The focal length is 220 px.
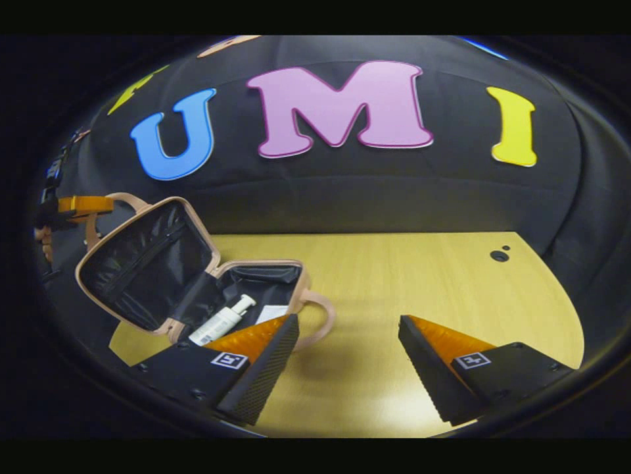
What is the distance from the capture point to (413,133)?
0.339 metres

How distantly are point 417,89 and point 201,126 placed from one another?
490 millimetres

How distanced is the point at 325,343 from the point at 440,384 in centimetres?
27.5

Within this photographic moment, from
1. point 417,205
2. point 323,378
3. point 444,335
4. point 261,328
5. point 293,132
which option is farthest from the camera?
point 417,205

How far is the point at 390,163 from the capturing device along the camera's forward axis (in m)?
0.394

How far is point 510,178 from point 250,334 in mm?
625

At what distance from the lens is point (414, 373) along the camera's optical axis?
0.731 feet

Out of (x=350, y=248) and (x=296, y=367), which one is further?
(x=350, y=248)

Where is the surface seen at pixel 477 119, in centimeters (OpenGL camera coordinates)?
(33.1, 29.4, -27.9)

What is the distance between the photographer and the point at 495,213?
1.379 ft

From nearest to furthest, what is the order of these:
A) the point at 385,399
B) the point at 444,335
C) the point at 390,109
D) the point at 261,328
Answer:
1. the point at 444,335
2. the point at 261,328
3. the point at 385,399
4. the point at 390,109

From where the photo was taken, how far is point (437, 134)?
329mm

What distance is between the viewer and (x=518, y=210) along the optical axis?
0.390 m

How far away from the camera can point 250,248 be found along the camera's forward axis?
61.0 centimetres

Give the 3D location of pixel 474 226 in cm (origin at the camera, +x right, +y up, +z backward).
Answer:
(44.5, 3.7, -46.8)

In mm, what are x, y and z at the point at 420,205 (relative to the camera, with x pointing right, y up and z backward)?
(252, 88, -457)

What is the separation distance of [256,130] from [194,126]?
0.189 meters

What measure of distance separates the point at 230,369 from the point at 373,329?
0.996 ft

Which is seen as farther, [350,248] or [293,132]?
[350,248]

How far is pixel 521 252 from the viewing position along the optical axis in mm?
367

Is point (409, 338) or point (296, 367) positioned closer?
point (409, 338)

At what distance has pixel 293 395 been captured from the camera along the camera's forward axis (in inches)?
8.87

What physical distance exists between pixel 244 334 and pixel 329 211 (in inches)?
17.16
